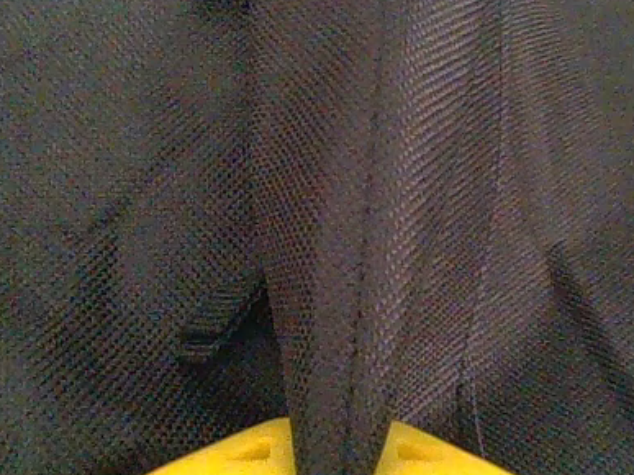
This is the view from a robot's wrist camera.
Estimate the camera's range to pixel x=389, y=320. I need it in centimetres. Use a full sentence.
From the lens, pixel x=389, y=320 is about 8.1 centimetres away.
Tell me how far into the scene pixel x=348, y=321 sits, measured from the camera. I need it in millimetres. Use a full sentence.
The estimated depth of pixel x=348, y=321 from the camera is 80 millimetres.
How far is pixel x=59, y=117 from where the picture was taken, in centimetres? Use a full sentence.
The camera is separated from pixel x=59, y=117 by 13.0 centimetres.
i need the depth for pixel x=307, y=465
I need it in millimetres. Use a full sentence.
The distance between the lens and pixel x=307, y=465 is 72 millimetres.
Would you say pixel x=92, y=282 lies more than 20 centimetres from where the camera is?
no
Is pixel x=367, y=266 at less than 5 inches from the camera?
yes
